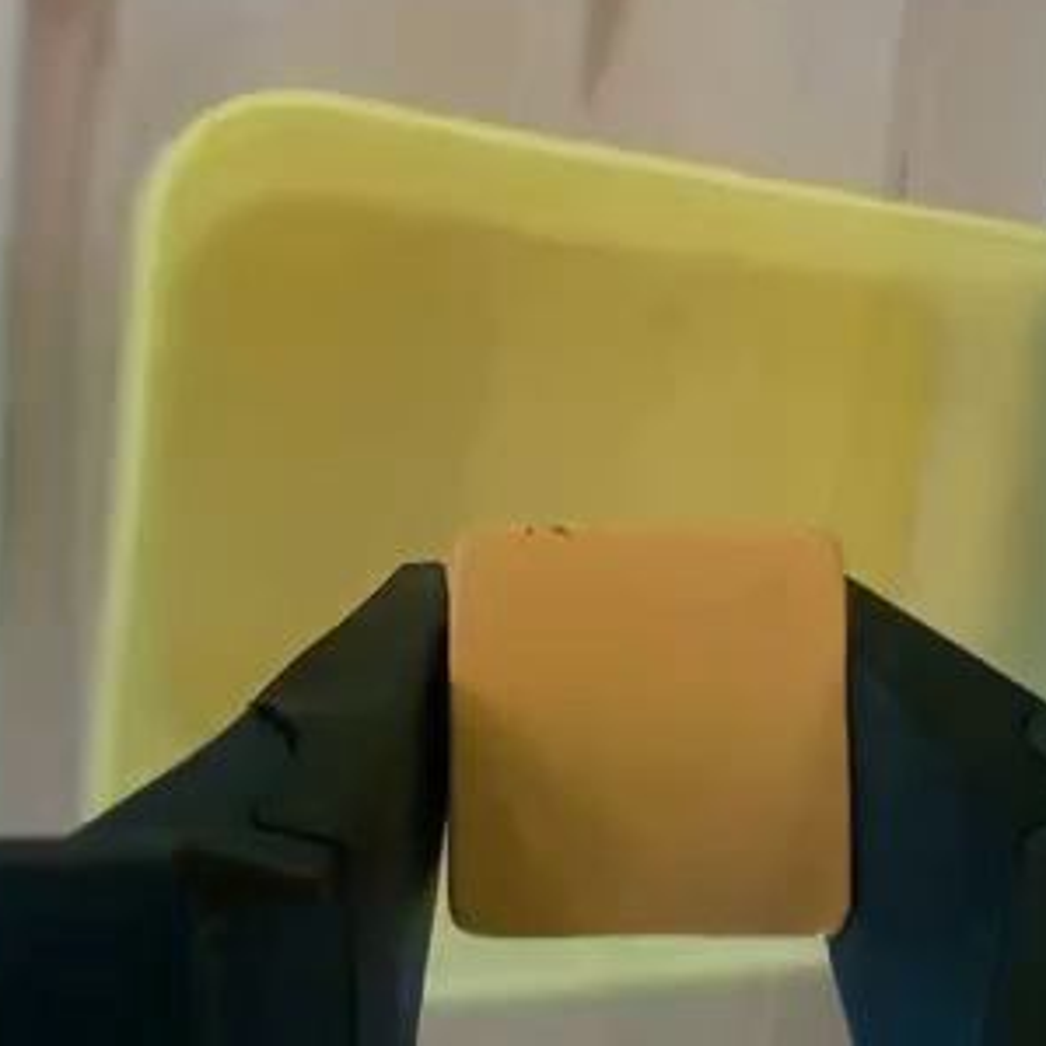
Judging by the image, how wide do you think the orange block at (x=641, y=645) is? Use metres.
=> 0.03m
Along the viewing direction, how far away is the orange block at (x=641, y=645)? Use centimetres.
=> 8cm
